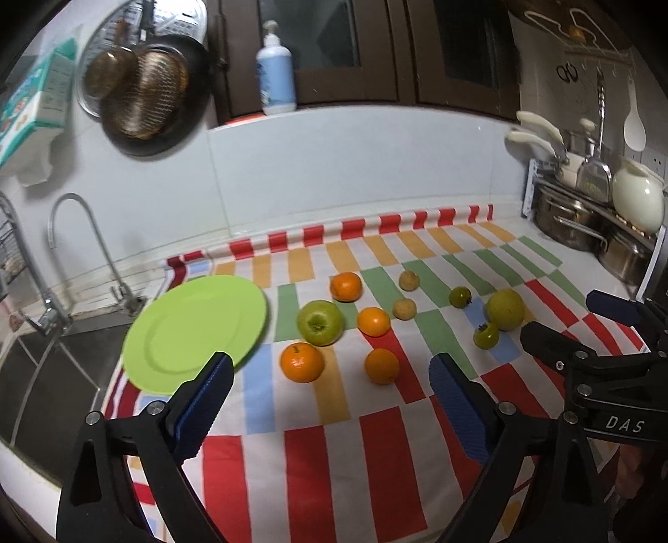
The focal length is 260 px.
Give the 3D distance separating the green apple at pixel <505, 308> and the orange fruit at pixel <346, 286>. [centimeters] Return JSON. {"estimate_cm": 19.6}
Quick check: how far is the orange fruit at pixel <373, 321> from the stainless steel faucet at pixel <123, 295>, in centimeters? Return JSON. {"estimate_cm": 43.7}
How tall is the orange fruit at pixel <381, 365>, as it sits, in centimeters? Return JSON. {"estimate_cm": 2.6}
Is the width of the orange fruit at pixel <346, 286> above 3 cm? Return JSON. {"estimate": true}
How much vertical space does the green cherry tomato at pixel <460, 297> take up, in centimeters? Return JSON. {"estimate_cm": 2.2}
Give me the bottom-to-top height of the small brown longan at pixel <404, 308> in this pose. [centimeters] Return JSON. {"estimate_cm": 2.1}
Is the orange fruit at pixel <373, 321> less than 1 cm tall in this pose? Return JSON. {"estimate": false}
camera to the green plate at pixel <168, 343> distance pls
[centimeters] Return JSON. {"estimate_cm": 28.7}
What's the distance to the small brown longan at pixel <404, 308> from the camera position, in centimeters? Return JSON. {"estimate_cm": 29.0}
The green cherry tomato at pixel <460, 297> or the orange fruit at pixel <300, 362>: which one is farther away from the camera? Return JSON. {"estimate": "green cherry tomato"}
